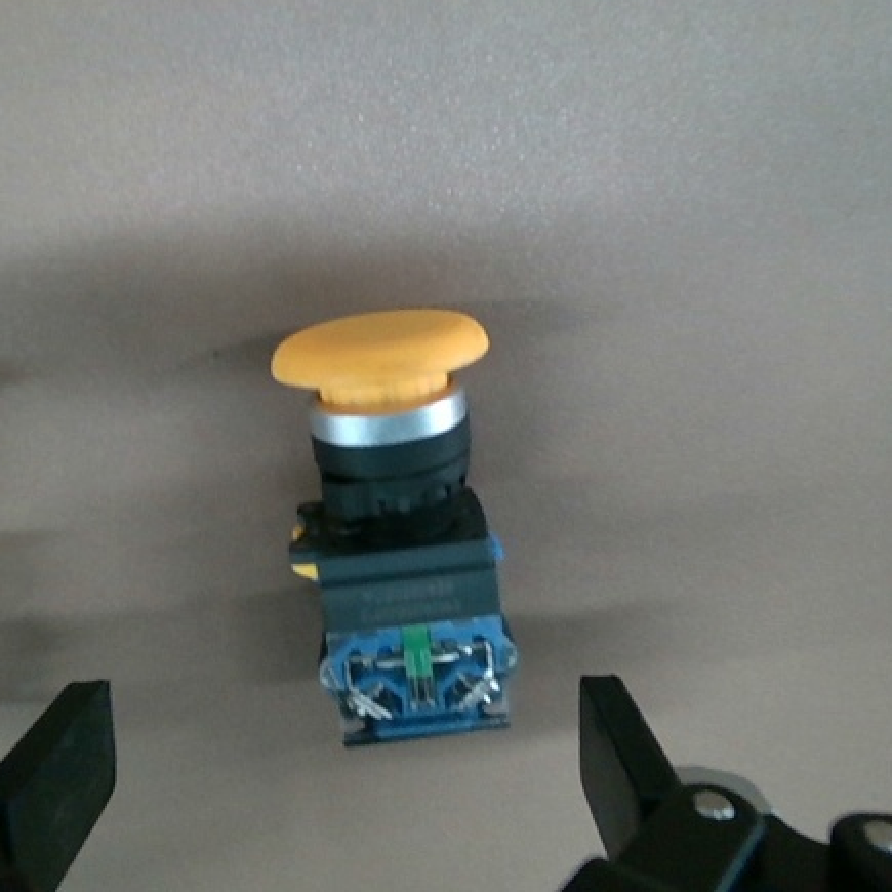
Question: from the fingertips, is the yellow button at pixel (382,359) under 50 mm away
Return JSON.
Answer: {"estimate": false}

